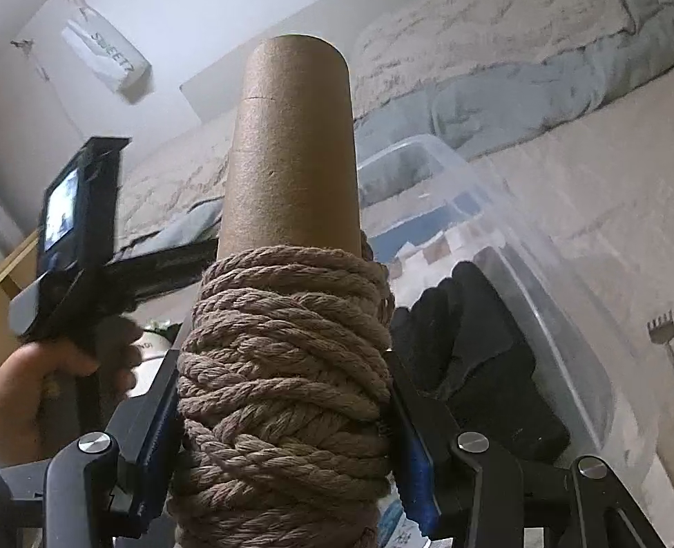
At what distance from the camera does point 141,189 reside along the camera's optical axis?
1.012 meters

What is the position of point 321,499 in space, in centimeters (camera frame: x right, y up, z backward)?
(-0.2, -4.6, -7.9)

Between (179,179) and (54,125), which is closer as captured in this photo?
(179,179)

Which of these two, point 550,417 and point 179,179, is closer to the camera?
point 550,417

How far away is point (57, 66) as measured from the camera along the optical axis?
109.6 centimetres

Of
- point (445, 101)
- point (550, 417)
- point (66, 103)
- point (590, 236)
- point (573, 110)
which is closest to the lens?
point (550, 417)

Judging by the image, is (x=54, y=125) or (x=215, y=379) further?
(x=54, y=125)

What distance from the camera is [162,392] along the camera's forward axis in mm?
90

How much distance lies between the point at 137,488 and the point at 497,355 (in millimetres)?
264

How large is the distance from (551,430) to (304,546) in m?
0.204

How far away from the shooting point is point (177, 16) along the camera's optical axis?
1051 millimetres

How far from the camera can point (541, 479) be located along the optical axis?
0.072m

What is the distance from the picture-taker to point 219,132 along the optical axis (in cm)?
98.2

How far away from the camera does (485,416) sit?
10.45 inches

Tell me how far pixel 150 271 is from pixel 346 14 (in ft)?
3.685

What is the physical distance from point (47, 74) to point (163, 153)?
2.044ft

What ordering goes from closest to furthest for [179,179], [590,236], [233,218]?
[233,218] < [590,236] < [179,179]

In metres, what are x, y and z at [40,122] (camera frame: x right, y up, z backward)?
(-1.065, 0.548, -1.205)

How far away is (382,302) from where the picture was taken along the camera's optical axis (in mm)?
111

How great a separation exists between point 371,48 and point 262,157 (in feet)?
2.896

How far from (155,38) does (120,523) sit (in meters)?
1.383

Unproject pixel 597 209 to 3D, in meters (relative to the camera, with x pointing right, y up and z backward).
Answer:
(0.337, 0.077, -0.472)

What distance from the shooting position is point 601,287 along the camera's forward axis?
386 mm
